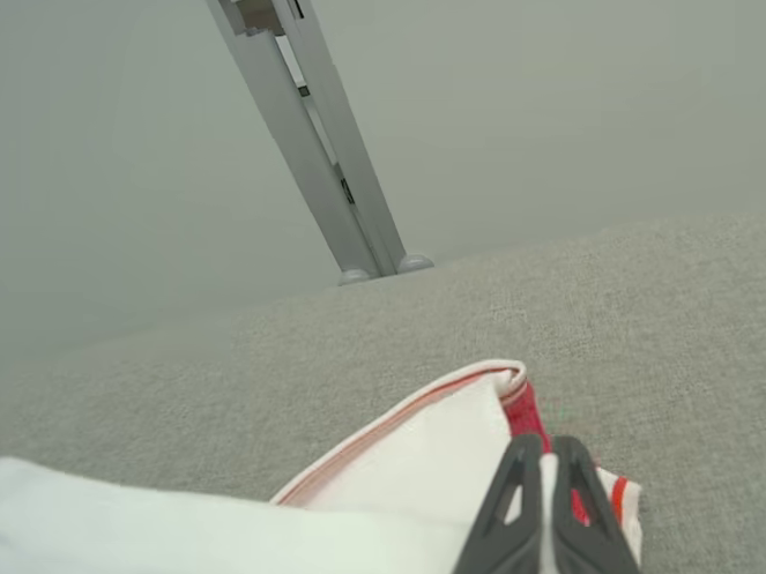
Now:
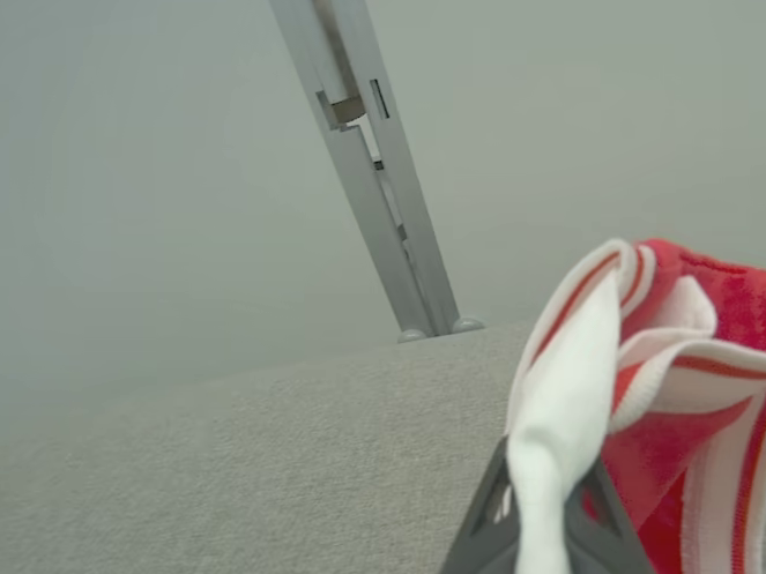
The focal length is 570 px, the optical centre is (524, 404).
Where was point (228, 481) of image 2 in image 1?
[92, 475]
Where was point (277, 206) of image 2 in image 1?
[185, 131]
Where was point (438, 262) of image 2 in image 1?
[377, 193]
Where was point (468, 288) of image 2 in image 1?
[414, 222]
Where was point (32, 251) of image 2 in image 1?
out of view
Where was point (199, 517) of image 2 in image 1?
hidden
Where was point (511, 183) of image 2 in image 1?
[454, 97]
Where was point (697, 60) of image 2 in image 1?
out of view
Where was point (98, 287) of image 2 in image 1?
out of view
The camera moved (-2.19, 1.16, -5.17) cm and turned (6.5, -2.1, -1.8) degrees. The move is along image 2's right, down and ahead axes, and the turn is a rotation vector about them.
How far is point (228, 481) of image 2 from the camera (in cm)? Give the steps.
Match in image 1: (92, 475)
Lens distortion: too large to triangulate
Depth by eye ≈ 28.5 cm
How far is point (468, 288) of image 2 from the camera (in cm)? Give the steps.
Match in image 1: (414, 222)
Lens distortion: small
Without the rotation = (414, 222) rotated by (-6.5, 2.1, 1.8) degrees = (443, 289)
Disparity in x = 443 - 468 = -25 px
Pixels from centre = 443 - 524 = -81 px
Depth = (focal length × move right - pixels from centre × move ahead) / disparity = (570 × (-2.19) - (-81) × (-5.17)) / (-25) = (-1248.3 - 418.77) / (-25) = -1667.07 / (-25) = 66.7 cm
